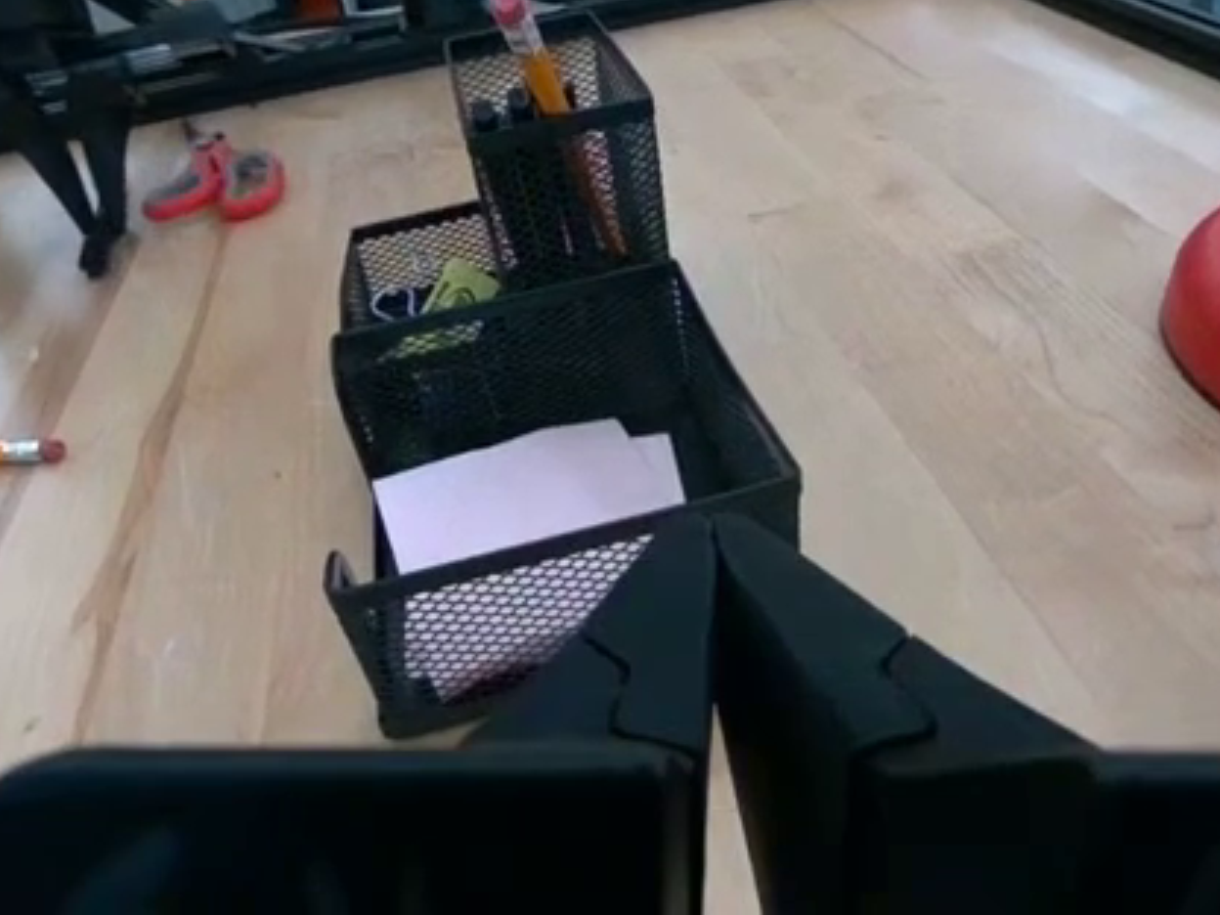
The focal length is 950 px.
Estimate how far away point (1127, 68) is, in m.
0.477
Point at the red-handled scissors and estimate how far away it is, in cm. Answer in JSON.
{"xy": [233, 180], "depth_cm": 49.7}
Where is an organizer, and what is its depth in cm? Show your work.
Position in the image: (570, 186)
Opposite edges: (474, 165), (652, 127)
Size in pixels = sqrt((652 - 474)^2 + (165 - 127)^2) = 182 px
Physical size ≈ 4.9 cm
Distance = focal length * physical size / size in pixels = 950 * 4.9 / 182 = 25.6 cm
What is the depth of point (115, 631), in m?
0.260
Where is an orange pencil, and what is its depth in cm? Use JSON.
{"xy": [24, 450], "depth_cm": 32.7}
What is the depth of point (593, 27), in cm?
32.1
